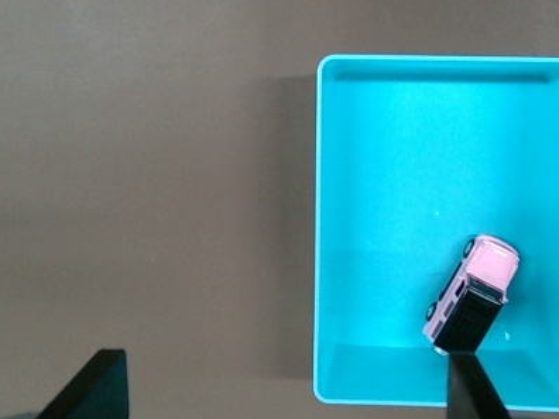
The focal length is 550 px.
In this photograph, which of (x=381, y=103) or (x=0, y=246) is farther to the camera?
(x=0, y=246)

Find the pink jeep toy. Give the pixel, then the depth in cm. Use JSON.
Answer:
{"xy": [473, 294], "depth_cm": 52.0}

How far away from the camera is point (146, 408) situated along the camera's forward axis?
66.5 centimetres

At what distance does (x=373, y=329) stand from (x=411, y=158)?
194mm

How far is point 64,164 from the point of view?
61.4cm

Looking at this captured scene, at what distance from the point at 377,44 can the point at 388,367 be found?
1.095ft

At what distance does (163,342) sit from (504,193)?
0.411 m

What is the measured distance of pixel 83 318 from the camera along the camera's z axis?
0.650 m

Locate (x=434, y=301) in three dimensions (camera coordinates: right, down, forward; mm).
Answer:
(169, 100, 591)

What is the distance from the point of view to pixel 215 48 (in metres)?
0.563

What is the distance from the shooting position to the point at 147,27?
1.865ft

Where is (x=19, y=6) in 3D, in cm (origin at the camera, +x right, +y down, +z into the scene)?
(-27.4, -21.5, 58.3)

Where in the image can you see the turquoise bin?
(439,69)

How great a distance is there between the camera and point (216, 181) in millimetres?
594

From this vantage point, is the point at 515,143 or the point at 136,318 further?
the point at 136,318

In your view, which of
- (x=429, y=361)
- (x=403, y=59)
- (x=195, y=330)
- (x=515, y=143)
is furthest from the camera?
(x=195, y=330)

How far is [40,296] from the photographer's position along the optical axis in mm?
652

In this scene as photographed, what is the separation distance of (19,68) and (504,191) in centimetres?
53.2

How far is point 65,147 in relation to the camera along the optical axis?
0.609 meters
